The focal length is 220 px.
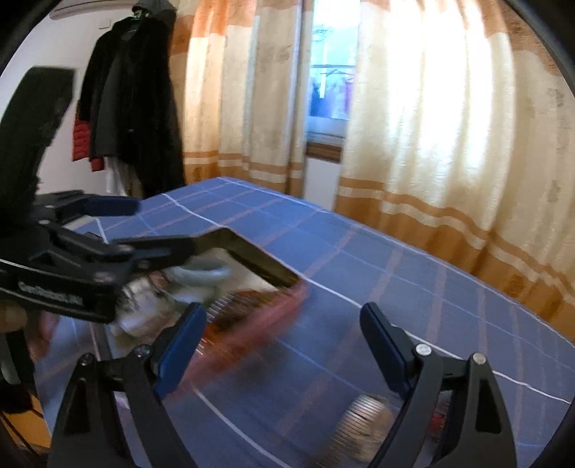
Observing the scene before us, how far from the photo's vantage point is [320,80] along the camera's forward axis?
3.664ft

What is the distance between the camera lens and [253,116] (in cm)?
71.5

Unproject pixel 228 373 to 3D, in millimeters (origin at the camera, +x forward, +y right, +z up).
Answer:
(164, -45, -109)

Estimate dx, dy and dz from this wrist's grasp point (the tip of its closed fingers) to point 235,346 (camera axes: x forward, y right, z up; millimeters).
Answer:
(28, -36, -42)

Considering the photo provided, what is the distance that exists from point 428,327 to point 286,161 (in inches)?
27.90

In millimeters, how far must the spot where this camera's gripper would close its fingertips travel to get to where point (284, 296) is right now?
57

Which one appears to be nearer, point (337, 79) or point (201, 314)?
point (201, 314)

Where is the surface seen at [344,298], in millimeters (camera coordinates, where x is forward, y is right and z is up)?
(248, 76, -62)

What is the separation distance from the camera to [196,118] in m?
0.900

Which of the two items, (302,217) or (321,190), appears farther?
(321,190)

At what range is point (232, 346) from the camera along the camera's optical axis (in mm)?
154

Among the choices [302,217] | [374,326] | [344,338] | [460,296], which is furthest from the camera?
[302,217]

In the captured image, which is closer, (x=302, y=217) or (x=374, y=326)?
(x=374, y=326)

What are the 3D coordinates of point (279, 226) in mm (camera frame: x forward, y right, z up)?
(376, -2, 34)

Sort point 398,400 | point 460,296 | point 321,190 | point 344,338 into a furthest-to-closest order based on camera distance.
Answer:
1. point 321,190
2. point 460,296
3. point 344,338
4. point 398,400

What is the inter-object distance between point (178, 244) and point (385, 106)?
0.718 meters

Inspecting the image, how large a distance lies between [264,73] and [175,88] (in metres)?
0.631

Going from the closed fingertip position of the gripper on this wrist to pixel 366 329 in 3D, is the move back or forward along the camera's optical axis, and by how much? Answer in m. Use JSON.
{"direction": "back", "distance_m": 0.029}

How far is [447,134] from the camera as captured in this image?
0.425 meters

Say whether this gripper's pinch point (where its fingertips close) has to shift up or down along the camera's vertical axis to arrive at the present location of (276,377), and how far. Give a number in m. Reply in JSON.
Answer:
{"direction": "down", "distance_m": 0.076}

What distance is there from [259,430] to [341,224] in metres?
0.352

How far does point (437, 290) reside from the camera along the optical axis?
0.259 metres

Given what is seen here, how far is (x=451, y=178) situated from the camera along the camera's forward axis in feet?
1.561

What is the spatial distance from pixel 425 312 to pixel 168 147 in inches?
43.64

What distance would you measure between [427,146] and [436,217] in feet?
0.715

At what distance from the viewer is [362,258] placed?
315mm

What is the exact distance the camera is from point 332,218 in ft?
1.355
